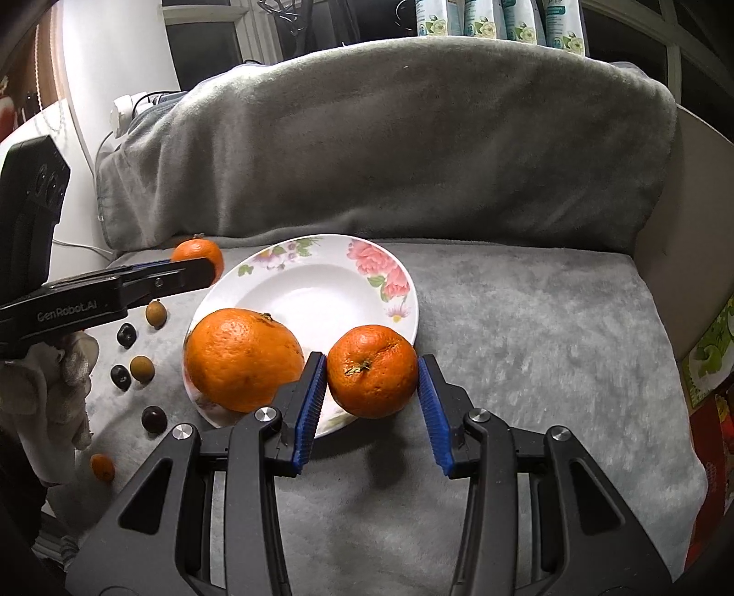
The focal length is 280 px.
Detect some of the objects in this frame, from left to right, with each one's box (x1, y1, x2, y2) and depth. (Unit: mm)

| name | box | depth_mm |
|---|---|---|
| gray plush blanket | [98, 37, 676, 254] | 189 |
| brown round fruit | [129, 355, 155, 384] | 189 |
| black olive | [141, 406, 167, 435] | 153 |
| brown round fruit | [145, 300, 167, 329] | 237 |
| white floral plate | [182, 234, 418, 437] | 233 |
| large orange fruit | [184, 308, 304, 412] | 125 |
| large orange fruit | [327, 325, 418, 418] | 106 |

